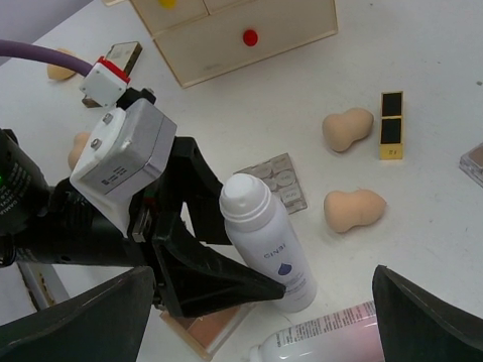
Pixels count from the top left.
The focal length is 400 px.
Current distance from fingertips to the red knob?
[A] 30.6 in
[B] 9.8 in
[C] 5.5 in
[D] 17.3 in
[D] 17.3 in
